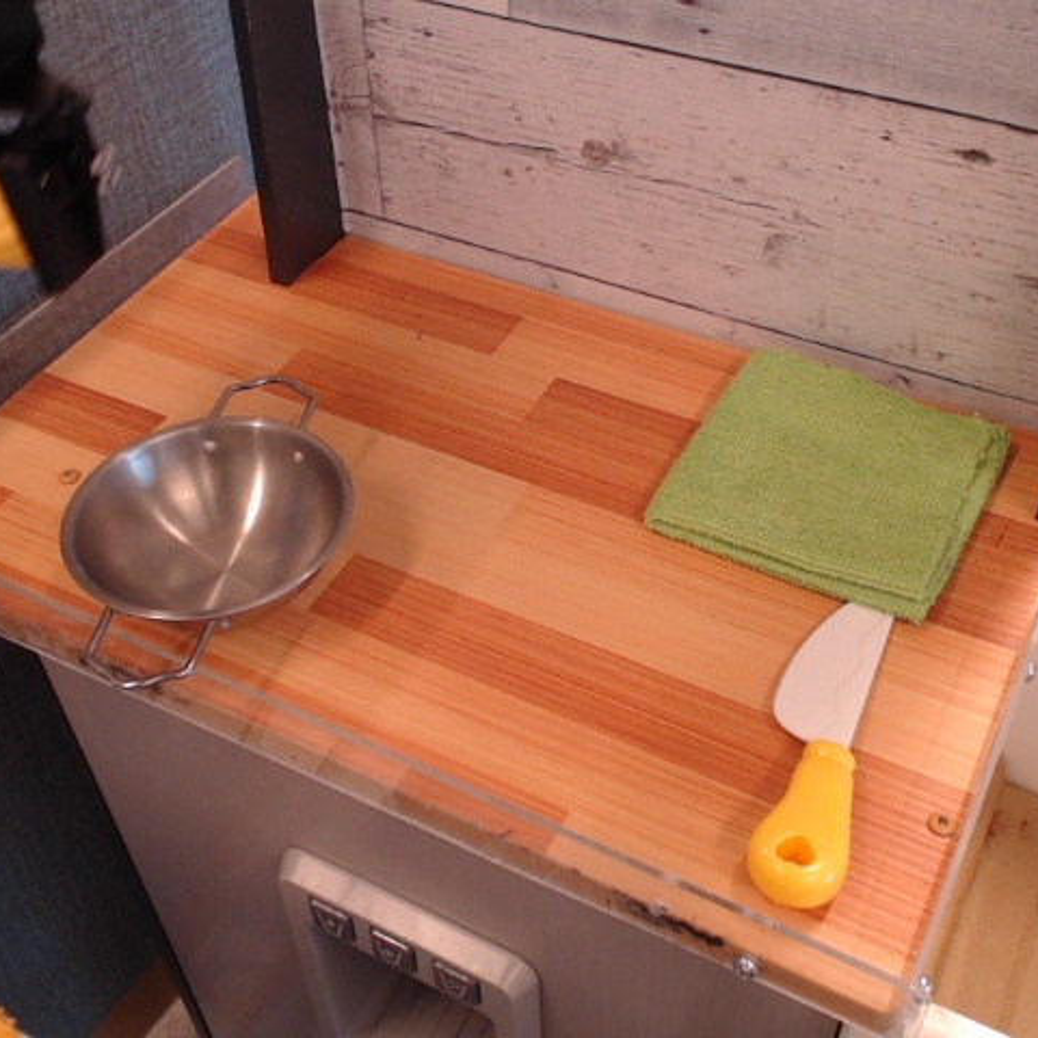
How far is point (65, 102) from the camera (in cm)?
36.7
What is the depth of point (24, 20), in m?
0.391
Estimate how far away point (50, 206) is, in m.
0.388
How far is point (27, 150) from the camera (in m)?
0.378
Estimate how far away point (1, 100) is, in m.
0.370
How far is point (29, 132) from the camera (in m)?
0.379
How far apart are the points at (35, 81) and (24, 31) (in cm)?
2.6
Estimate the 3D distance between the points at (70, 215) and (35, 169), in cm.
3.1
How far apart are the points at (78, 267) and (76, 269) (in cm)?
0.1
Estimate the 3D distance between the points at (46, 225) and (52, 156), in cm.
2.0
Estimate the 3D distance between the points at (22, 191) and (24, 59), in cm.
4.1
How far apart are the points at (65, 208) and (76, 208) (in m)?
0.005
